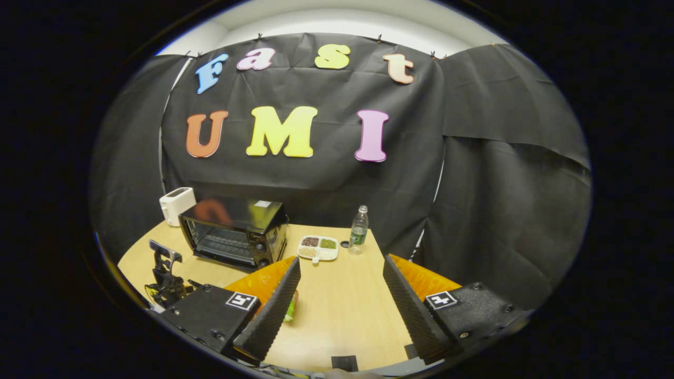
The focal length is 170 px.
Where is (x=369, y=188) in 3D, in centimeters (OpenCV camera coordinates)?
(16.2, -2.3, 89.0)

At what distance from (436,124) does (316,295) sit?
3.587ft

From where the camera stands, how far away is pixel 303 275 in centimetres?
49.0

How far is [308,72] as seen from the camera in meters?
0.693

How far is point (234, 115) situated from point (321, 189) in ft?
2.253

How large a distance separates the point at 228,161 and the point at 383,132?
0.844m

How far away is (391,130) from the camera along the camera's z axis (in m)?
0.800

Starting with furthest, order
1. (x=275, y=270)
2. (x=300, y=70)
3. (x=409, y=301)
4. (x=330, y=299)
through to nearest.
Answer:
(x=300, y=70), (x=330, y=299), (x=275, y=270), (x=409, y=301)

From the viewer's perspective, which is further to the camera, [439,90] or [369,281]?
[439,90]

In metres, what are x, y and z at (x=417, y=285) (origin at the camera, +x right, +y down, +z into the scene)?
(0.053, 0.070, 0.088)

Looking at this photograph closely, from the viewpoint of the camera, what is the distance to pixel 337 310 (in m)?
0.351

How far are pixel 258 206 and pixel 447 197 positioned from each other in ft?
3.030

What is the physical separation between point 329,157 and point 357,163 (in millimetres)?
146

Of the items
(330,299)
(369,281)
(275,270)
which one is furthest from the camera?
(369,281)

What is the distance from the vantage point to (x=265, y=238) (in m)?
0.416

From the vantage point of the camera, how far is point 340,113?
0.780 metres

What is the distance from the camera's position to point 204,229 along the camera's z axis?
50.9 cm

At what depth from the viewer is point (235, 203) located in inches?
22.28

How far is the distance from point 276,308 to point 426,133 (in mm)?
1031

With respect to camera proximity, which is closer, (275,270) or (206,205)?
(275,270)

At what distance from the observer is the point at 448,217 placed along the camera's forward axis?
76.5 cm

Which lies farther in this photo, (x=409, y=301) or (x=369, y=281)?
(x=369, y=281)

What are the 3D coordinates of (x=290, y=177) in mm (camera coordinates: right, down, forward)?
(-245, -89, 841)
